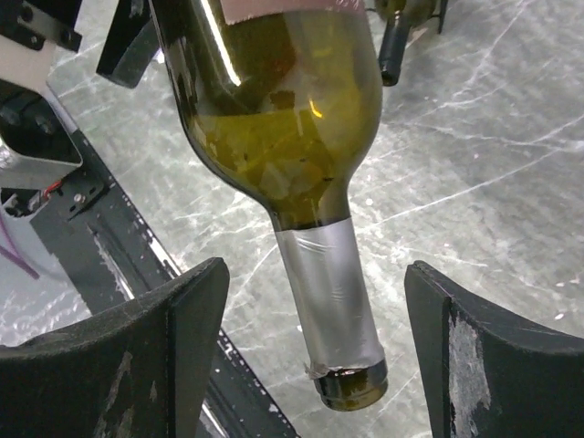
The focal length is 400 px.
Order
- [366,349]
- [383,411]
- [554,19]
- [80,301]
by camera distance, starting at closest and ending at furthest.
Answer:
[366,349] < [383,411] < [554,19] < [80,301]

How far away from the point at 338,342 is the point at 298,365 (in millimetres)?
316

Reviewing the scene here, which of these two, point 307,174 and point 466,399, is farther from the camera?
point 307,174

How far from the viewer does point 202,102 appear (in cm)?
12.5

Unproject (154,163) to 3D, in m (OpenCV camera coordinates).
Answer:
(-0.181, -0.074, 0.547)

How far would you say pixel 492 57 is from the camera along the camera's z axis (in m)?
0.45

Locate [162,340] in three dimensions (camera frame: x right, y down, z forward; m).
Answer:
(-0.030, 0.029, 0.098)

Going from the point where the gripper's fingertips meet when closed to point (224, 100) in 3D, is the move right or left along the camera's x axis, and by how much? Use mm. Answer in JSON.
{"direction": "left", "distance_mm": 29}

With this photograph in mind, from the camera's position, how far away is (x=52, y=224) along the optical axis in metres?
0.56

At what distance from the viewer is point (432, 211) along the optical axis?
0.43 metres

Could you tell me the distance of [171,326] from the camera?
102 millimetres

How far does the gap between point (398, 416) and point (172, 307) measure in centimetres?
36.4

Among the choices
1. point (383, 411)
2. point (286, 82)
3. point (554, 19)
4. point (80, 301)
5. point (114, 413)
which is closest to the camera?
point (114, 413)

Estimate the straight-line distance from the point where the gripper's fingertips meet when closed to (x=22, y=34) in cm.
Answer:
15.9

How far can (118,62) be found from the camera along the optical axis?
20.1 cm

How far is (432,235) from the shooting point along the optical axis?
422mm

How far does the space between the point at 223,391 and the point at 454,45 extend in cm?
49.0

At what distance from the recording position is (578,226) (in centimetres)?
38.1

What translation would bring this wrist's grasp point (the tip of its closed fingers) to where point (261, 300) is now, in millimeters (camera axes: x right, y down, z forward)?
(-43, 75, 310)

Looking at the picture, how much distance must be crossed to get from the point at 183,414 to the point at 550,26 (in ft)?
1.81

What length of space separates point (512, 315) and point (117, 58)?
0.670 feet

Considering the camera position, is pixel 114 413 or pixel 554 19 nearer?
pixel 114 413

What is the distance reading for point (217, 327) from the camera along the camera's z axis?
5.45 inches

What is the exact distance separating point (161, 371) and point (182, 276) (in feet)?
0.11

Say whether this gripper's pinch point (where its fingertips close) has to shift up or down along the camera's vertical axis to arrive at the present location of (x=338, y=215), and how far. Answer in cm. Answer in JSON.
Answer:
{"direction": "up", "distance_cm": 1.9}

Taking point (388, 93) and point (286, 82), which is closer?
point (286, 82)

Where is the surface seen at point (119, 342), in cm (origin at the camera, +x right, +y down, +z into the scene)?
(-3.3, 2.4, 8.0)
